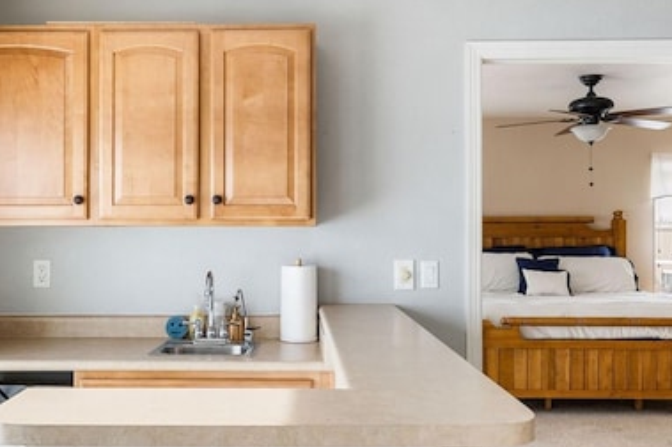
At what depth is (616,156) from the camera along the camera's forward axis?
778 centimetres

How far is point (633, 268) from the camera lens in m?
7.64

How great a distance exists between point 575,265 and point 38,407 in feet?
20.8

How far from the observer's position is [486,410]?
119cm

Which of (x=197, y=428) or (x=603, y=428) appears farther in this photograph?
(x=603, y=428)

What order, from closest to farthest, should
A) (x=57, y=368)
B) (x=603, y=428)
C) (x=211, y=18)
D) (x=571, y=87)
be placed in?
1. (x=57, y=368)
2. (x=211, y=18)
3. (x=603, y=428)
4. (x=571, y=87)

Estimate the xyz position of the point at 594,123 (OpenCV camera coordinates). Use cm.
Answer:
(190, -73, 589)

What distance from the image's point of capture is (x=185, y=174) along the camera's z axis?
2.77 metres

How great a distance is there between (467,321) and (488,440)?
1.99m

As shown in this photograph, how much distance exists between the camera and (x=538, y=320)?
539cm

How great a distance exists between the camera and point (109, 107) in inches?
109

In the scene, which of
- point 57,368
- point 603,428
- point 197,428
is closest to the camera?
point 197,428

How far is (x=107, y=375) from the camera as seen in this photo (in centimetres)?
253

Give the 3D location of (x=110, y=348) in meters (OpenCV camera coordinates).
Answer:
(-0.83, 0.46, 2.79)

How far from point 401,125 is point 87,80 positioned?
121 cm

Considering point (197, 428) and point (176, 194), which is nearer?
point (197, 428)

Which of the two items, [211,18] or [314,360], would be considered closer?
[314,360]

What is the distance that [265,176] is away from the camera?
2.79 meters

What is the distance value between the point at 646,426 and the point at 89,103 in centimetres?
409

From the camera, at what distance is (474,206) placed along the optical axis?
3.09 meters

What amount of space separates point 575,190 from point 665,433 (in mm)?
3259

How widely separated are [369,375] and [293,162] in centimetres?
141

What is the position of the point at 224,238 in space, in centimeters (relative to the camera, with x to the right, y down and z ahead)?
(-45, 6, 308)
